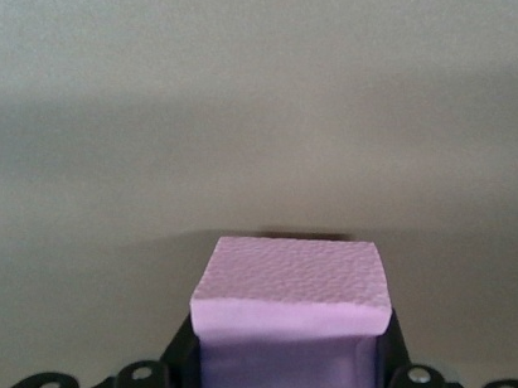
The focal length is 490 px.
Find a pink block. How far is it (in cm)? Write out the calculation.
Pixel: (290, 314)
Opposite edges: (201, 348), (374, 349)
Span in the image = √((374 - 201)² + (349 - 348)²) = 173 px
Physical span ≈ 4.8 cm
Distance from the camera = focal length × physical span / span in the image = 490 × 4.8 / 173 = 13.6 cm
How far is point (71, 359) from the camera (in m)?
0.22
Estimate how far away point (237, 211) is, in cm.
20.2
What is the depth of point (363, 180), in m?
0.20
